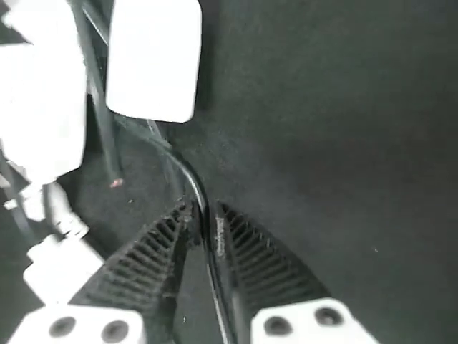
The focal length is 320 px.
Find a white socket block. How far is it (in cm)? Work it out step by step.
Position in the image: (154, 57)
Edge pixels: (108, 54), (199, 62)
Size in pixels = sqrt((199 - 108)^2 + (62 - 54)^2) = 91 px
True size ≈ 3.8 cm
Distance = focal length * true size / size in pixels = 320 * 3.8 / 91 = 13.4 cm
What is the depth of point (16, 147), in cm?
14.8
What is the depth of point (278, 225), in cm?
16.5
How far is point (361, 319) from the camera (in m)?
0.181
